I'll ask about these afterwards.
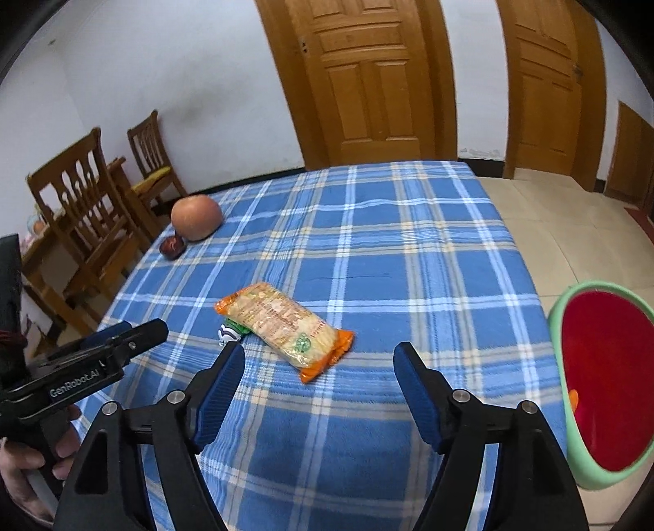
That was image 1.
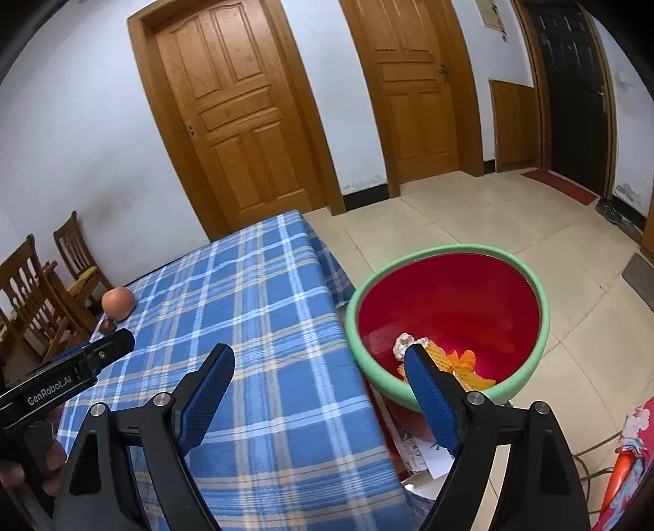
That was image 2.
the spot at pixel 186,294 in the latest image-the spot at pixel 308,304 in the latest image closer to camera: The spot at pixel 308,304 in the latest image.
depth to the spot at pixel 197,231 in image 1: 32.0 cm.
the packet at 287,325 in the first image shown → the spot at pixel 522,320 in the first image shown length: 18.4 cm.
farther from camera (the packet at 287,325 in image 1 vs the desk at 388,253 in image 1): The desk.
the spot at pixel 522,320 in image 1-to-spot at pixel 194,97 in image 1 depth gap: 102.6 cm.
